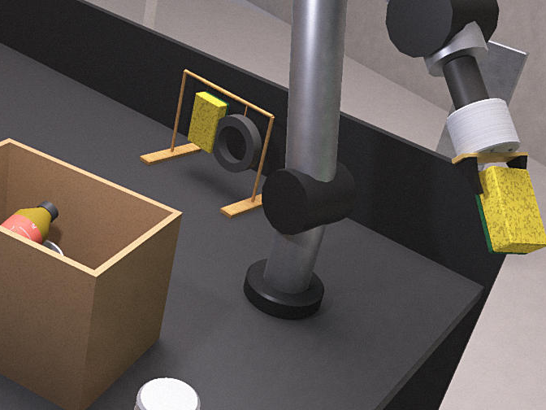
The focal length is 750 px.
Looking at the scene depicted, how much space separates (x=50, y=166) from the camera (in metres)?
1.068

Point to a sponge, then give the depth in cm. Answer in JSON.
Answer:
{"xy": [509, 211], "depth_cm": 91.3}

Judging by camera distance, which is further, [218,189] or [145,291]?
[218,189]

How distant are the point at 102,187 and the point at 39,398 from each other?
295 millimetres

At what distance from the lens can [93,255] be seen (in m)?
1.097

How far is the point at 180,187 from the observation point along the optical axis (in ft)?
5.067

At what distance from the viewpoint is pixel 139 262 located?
0.943 metres

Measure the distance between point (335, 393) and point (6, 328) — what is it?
1.554 feet

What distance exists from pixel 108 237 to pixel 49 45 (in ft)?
3.441

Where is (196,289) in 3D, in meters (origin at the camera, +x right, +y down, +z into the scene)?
(-0.129, 0.141, 1.246)

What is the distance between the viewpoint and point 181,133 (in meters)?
1.778

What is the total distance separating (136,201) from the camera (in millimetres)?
1028

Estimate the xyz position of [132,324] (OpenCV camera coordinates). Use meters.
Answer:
(-0.189, 0.161, 1.000)

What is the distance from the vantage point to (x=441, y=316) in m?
1.339

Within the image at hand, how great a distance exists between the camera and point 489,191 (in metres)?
0.929

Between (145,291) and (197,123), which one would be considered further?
(197,123)

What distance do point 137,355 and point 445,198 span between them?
69.4cm
